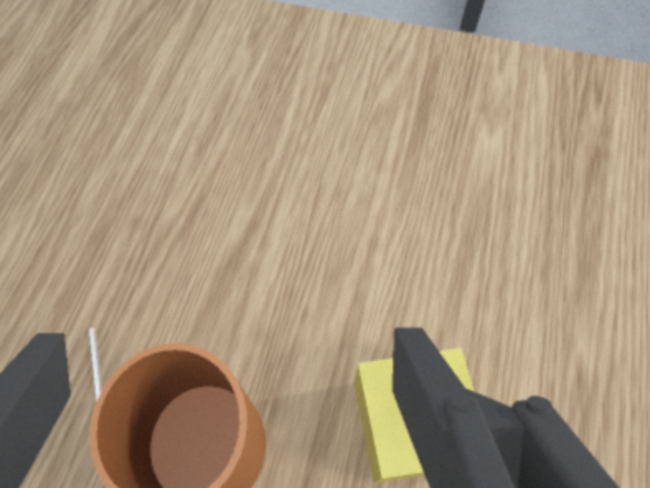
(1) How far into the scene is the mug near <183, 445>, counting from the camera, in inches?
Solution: 12.8
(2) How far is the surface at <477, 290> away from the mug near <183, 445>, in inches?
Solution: 7.7
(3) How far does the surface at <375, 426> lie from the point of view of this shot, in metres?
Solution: 0.286
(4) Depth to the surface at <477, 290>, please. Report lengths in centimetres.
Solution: 36.7
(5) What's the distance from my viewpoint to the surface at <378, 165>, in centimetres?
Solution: 40.3
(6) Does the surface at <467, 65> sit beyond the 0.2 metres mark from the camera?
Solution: Yep.
